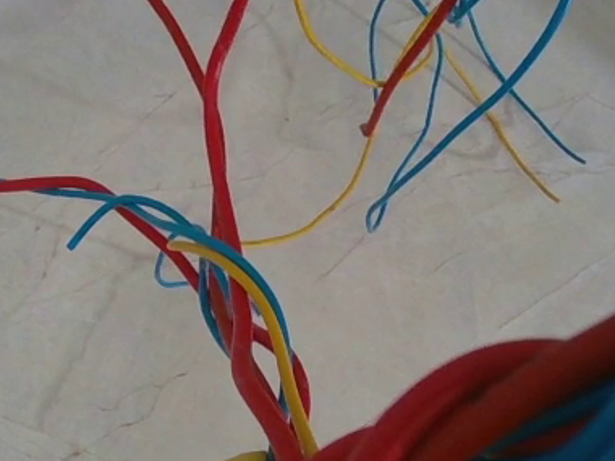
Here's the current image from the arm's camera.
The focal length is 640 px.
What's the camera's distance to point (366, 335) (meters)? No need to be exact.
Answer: 0.27 meters.
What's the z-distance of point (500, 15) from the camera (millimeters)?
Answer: 306 millimeters.
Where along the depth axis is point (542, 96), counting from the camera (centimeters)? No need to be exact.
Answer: 31 centimeters.
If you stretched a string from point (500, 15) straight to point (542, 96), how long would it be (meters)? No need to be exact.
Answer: 0.04 meters.
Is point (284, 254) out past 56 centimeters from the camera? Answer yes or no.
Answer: No.
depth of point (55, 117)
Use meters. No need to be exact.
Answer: 0.25 meters.
